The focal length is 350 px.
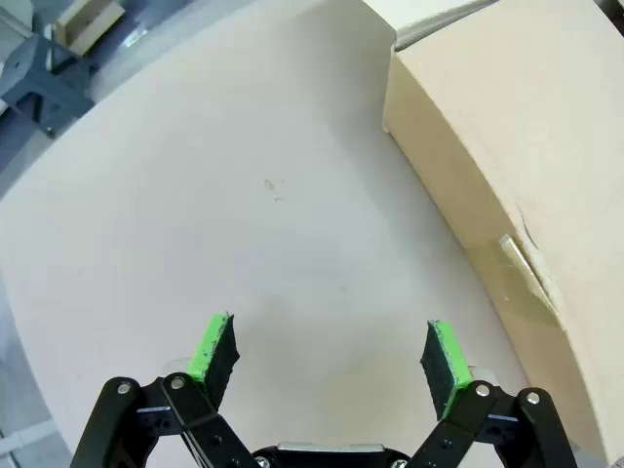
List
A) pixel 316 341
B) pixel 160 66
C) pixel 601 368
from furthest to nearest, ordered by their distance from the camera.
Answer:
pixel 160 66
pixel 316 341
pixel 601 368

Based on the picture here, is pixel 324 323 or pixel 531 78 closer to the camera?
pixel 531 78

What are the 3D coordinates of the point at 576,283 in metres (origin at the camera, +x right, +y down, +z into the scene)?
(0.112, 0.019, 0.120)

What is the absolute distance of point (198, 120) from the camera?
26.5 cm

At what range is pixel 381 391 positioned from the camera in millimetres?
228

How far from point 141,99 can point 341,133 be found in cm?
18.3

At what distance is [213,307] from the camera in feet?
0.815

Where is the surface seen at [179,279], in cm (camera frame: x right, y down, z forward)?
(-10.0, 3.0, 25.4)

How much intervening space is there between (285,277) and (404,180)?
0.350ft

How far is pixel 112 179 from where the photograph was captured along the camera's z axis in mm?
271

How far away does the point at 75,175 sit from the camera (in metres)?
0.279

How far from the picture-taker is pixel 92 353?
0.259 m

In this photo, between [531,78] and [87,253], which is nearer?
[531,78]

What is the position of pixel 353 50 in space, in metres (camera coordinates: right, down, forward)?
(0.033, -0.151, 0.253)

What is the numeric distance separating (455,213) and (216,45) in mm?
240

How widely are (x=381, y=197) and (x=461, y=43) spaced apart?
0.405 ft

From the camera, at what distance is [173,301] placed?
253 millimetres

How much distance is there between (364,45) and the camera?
0.253m

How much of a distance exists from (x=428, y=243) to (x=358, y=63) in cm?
14.7

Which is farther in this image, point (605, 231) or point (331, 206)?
point (331, 206)

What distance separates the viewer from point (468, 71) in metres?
0.133

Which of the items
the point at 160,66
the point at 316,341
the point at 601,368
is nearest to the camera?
the point at 601,368

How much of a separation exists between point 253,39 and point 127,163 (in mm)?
152
